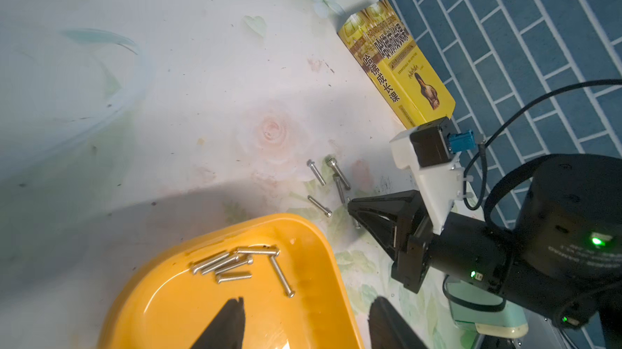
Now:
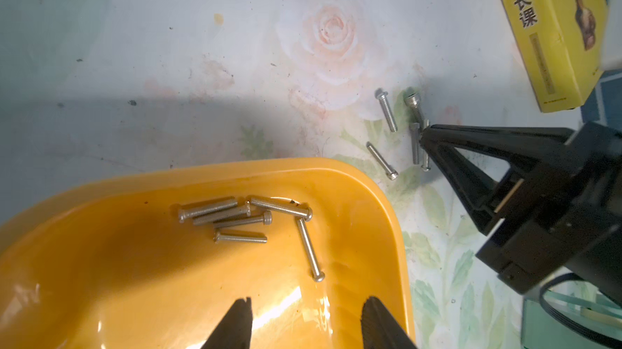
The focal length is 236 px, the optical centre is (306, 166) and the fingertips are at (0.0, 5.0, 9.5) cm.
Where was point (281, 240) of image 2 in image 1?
[261, 273]
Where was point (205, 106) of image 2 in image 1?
[199, 195]
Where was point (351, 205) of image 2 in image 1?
[301, 240]
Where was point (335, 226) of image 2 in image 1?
[295, 256]
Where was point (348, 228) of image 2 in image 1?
[303, 256]
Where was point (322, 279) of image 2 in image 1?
[293, 295]
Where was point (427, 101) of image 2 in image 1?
[342, 160]
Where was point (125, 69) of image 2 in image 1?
[147, 184]
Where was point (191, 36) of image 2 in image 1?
[185, 155]
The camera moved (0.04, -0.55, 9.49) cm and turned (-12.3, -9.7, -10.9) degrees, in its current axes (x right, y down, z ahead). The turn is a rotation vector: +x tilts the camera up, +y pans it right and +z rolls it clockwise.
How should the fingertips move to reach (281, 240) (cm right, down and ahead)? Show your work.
In image 1: (261, 273)
Lens distortion: small, but non-square pixels can throw off triangulation
Depth: about 16.0 cm
Right of the camera: about -1.7 cm
Down from the camera: about 4.7 cm
From the fingertips = (right, down, depth) - fingertips = (-1.7, 4.7, 16.0) - (0.0, 5.0, 9.5) = (-1.7, -0.3, 6.5) cm
Between the fingers? no
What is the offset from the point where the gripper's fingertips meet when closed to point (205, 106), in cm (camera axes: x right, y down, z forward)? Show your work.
In image 1: (199, 195)
Lens distortion: small
With the camera's turn undone = (199, 195) rotated by (12.3, 9.7, 10.9) degrees = (245, 128)
Shift in x = 245 - 205 = 40 px
Pixels from centre = 245 - 306 = -61 px
Depth = (focal length * move right - pixels from centre * move ahead) / shift = (236 * 0.04 - (-61) * 9.49) / 40 = (9.44 - (-578.89)) / 40 = 588.33 / 40 = 14.7 cm
Right of the camera = (x - centre x) * depth / focal length = (205 - 306) * 14.7 / 236 = -6.3 cm
Down from the camera = (y - centre y) * depth / focal length = (106 - 166) * 14.7 / 236 = -3.7 cm
From the fingertips = (right, down, depth) - fingertips = (-6.3, -3.7, 14.7) - (0.0, 5.0, 9.5) = (-6.3, -8.7, 5.2) cm
Between the fingers? no
